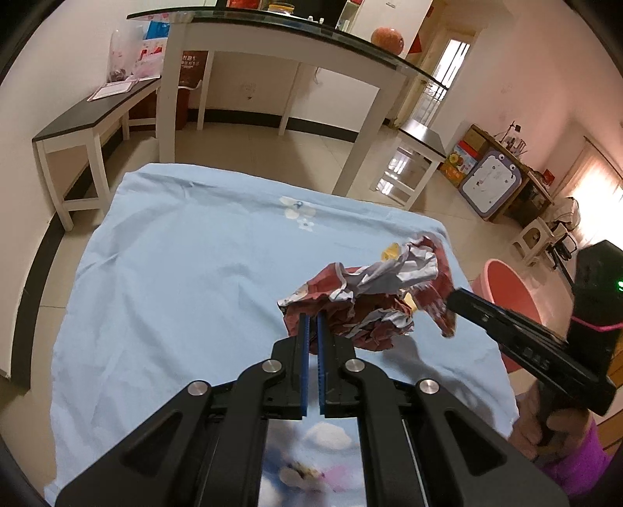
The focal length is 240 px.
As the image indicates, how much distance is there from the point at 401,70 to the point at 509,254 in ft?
7.196

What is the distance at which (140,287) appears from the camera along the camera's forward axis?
180 millimetres

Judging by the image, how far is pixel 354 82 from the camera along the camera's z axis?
1516mm

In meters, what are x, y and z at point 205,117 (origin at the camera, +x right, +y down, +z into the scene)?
(-0.793, -1.025, 1.415)

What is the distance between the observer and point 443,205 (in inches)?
69.96

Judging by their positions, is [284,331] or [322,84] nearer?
[284,331]

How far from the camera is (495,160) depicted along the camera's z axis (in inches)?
71.62

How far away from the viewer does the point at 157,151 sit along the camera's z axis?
42.63 inches

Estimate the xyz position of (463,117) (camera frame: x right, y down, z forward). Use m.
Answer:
(1.668, -1.538, 1.927)

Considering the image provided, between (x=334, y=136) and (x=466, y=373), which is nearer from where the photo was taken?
(x=466, y=373)

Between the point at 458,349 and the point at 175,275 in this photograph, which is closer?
the point at 175,275

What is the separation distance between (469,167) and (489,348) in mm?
2598

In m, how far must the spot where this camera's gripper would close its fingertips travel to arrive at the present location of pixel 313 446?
0.111

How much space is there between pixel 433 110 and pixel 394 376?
3.275 m

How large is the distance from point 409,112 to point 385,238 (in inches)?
134.72

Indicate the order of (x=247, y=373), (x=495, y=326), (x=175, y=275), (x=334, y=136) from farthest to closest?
1. (x=334, y=136)
2. (x=175, y=275)
3. (x=495, y=326)
4. (x=247, y=373)

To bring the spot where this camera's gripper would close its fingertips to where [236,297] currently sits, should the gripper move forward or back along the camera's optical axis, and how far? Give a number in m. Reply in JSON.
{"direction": "forward", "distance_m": 0.082}

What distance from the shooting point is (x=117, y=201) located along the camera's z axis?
0.709ft

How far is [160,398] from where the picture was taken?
5.10 inches

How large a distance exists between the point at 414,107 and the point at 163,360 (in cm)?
371.4

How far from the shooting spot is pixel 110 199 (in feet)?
2.570

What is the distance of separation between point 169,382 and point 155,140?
1571mm

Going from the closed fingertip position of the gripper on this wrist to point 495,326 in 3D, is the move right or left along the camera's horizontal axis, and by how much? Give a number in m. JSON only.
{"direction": "right", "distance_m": 0.131}

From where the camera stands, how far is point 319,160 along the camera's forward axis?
4.982 ft

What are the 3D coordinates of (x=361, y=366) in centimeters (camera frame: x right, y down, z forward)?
(1.7, 3.8, 7.6)

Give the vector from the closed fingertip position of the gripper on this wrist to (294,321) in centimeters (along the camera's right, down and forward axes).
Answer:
(-1.0, 0.2, 0.3)

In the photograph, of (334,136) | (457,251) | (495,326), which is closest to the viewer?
(495,326)
